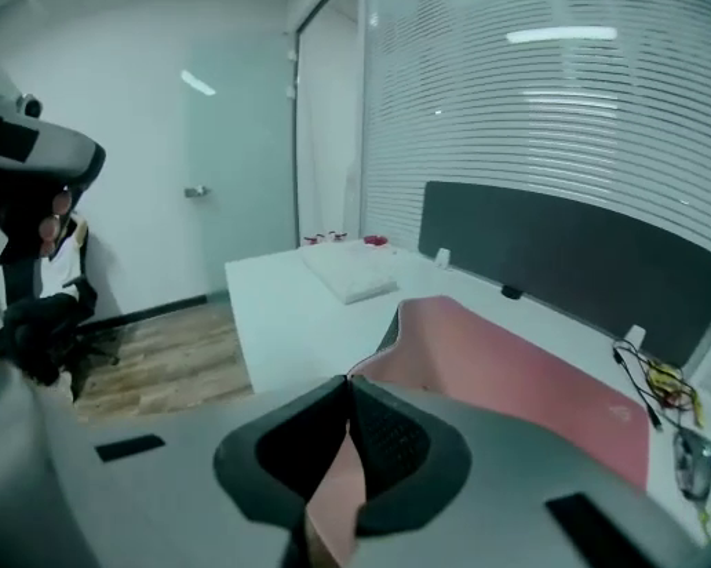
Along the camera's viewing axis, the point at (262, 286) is 18.6 inches out.
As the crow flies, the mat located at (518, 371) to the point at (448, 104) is 27.4 inches.
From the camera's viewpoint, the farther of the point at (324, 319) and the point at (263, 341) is the point at (324, 319).
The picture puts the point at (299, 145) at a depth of 56.6 inches.
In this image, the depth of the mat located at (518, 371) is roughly 9.7 inches.
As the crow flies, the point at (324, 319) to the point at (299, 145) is 64.3 inches.
